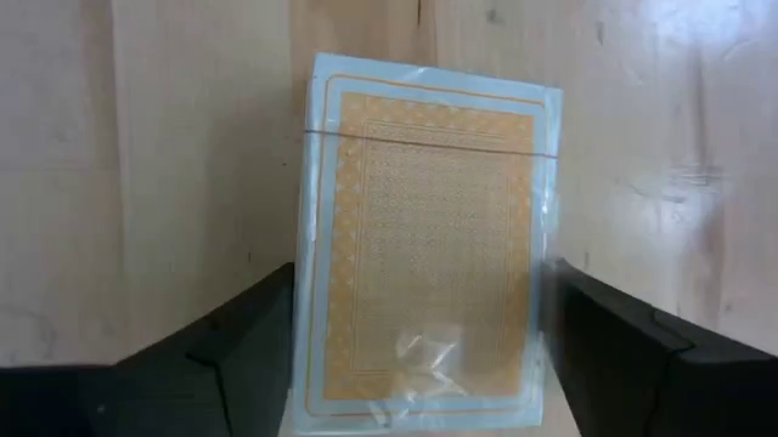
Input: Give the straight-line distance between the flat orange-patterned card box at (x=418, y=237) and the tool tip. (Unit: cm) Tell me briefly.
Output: Close to 3.1 centimeters.
